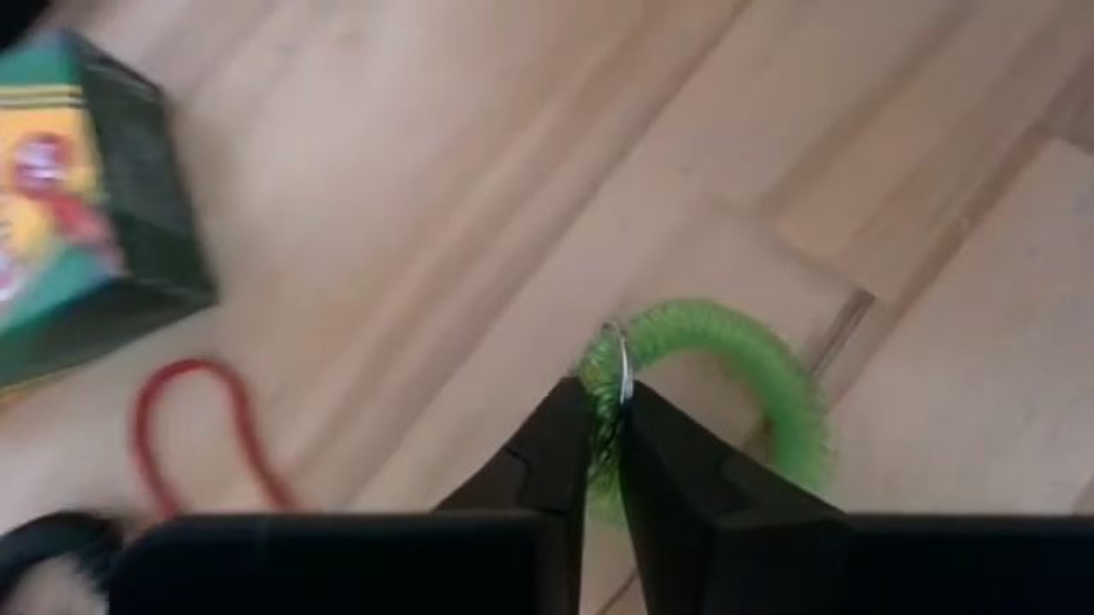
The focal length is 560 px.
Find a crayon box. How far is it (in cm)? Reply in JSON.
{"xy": [77, 205], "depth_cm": 12.6}
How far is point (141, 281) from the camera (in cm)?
12.5
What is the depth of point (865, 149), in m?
0.126
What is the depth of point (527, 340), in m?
0.130
